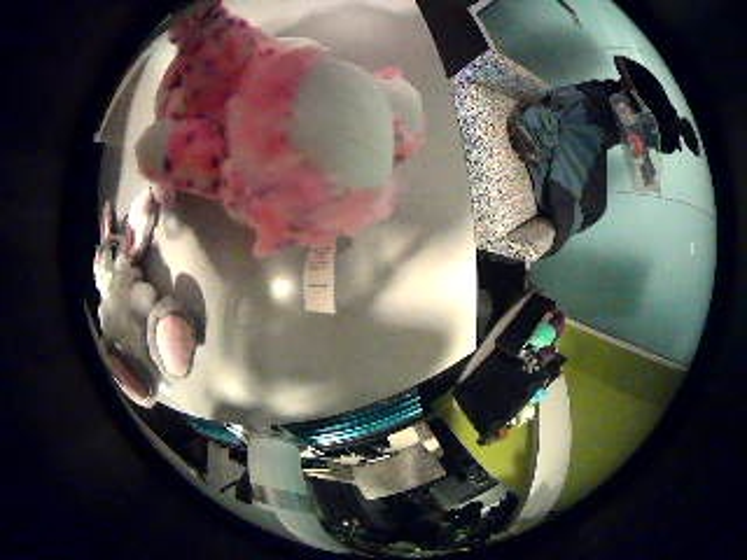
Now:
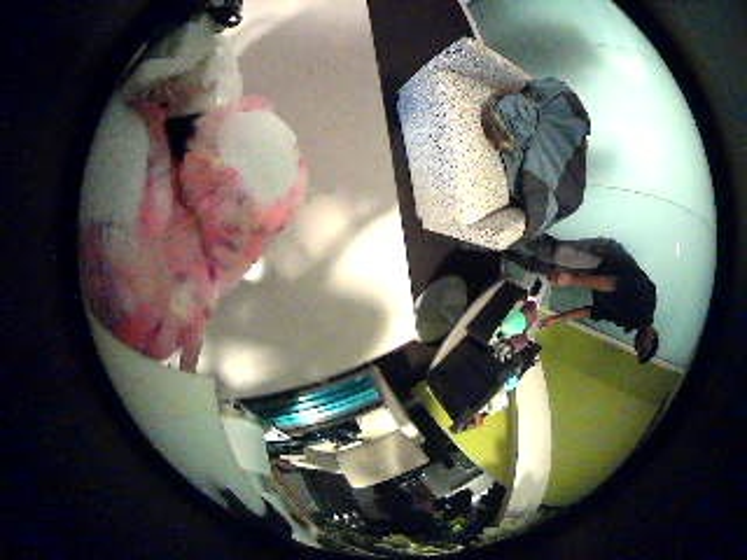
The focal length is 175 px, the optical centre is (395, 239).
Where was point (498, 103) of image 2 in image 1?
[522, 115]
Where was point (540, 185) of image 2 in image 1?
[566, 195]
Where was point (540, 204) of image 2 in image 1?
[567, 213]
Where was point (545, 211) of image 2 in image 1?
[572, 220]
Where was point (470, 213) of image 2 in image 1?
[500, 225]
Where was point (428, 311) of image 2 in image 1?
hidden
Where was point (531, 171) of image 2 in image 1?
[556, 181]
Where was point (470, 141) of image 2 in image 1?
[498, 154]
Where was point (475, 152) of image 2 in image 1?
[503, 165]
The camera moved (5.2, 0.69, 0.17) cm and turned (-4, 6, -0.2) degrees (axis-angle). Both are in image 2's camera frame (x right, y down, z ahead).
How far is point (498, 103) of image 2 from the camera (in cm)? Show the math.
In image 1: (522, 115)
Lens distortion: too large to triangulate
Depth ≈ 52.1 cm
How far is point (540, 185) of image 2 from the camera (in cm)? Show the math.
In image 1: (566, 195)
Lens distortion: too large to triangulate
Depth ≈ 63.8 cm
